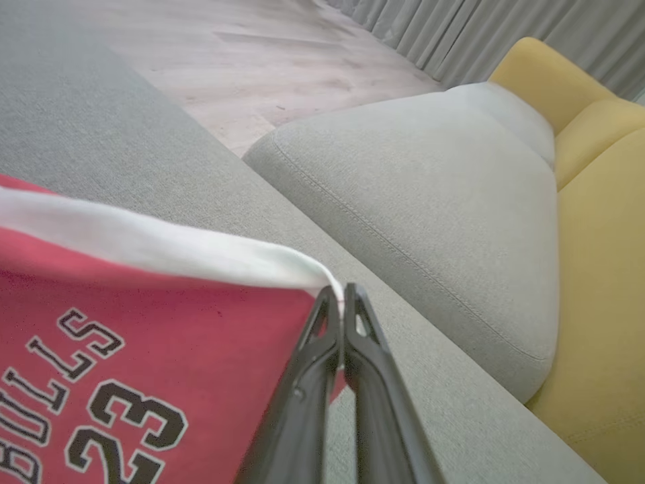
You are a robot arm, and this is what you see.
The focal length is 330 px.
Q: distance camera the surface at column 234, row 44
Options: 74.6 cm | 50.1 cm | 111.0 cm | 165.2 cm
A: 165.2 cm
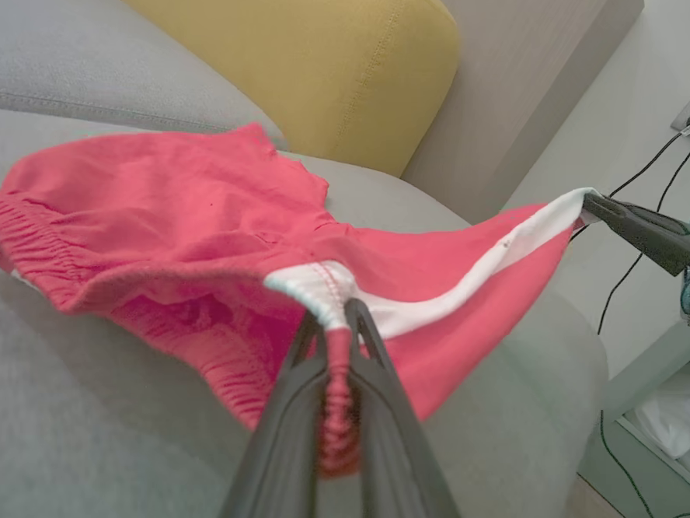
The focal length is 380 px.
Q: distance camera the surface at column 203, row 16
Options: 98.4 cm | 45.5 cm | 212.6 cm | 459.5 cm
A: 98.4 cm
